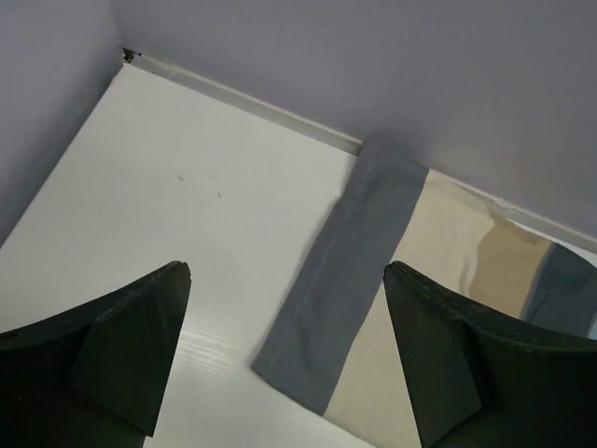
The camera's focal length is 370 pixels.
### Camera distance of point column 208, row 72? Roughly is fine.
I'd say 52 cm.

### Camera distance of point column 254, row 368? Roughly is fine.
I'd say 39 cm.

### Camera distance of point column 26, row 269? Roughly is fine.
I'd say 37 cm.

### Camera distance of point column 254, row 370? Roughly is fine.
I'd say 39 cm.

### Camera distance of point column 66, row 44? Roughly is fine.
I'd say 41 cm.

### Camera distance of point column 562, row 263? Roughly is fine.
I'd say 55 cm.

